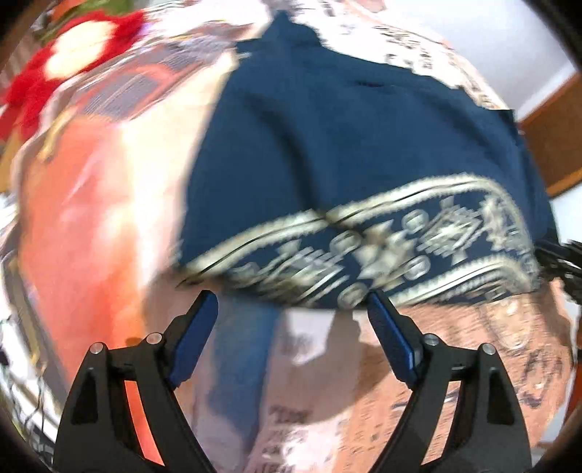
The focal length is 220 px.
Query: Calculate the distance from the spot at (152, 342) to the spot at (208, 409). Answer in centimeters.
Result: Somewhere around 10.2 centimeters.
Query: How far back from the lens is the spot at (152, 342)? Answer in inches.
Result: The spot at (152, 342) sits about 2.6 inches away.
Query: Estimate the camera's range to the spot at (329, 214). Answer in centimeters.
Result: Close to 12.2 centimeters.
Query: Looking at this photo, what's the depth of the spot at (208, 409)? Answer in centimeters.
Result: I'd say 11.7 centimeters.
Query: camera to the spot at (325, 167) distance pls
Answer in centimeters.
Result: Around 12.7 centimeters.
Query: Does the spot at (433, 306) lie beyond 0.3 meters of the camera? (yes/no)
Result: no
